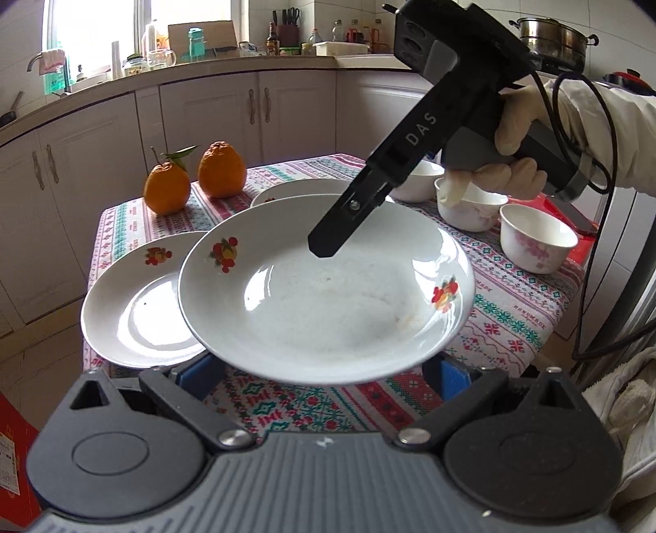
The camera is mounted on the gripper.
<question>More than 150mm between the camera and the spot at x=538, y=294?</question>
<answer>Yep</answer>
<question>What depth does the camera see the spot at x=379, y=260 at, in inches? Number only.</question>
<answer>8.3</answer>
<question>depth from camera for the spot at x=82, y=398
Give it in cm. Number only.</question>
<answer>6.5</answer>
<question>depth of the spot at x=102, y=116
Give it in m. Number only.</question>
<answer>0.706</answer>
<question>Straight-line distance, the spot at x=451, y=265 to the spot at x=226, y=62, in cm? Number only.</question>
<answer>109.4</answer>
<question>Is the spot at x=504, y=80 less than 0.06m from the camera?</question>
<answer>Nope</answer>
